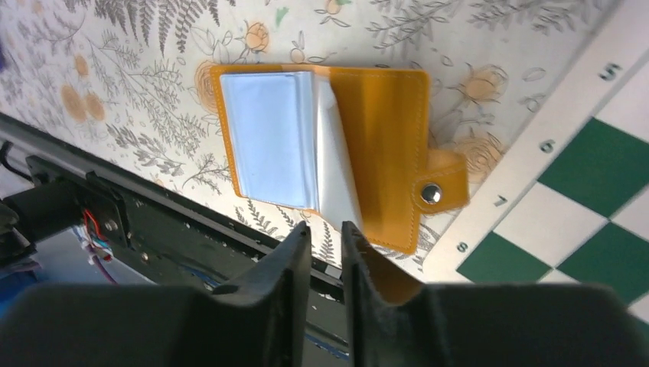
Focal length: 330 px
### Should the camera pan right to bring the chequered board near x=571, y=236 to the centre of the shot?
yes

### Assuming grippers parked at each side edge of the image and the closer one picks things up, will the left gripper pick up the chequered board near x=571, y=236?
no

